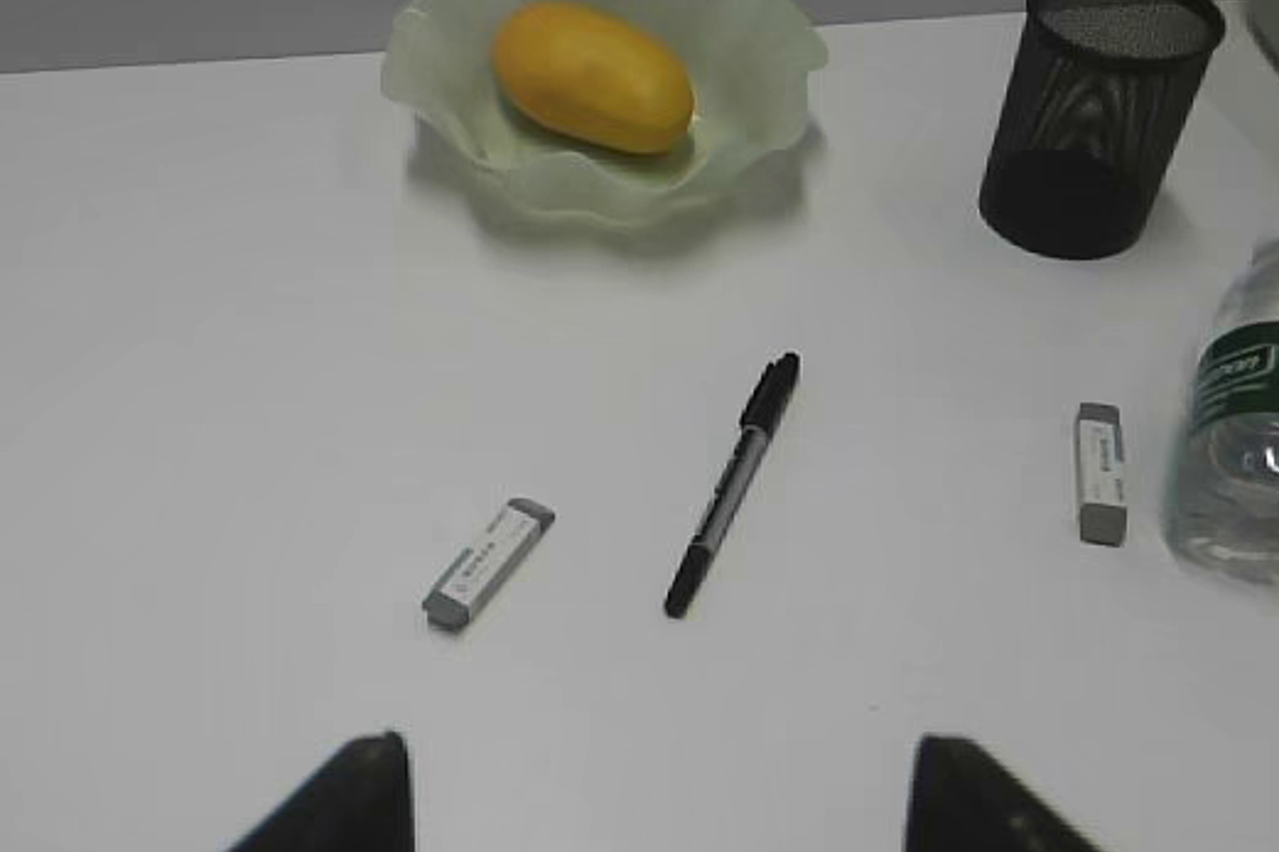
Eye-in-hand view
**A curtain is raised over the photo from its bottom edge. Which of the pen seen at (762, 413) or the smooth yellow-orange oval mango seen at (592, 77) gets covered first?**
the pen

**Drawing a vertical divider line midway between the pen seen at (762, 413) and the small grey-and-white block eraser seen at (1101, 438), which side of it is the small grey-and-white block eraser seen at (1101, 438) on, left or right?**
right

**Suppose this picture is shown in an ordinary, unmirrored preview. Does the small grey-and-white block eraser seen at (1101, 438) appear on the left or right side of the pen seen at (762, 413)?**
right

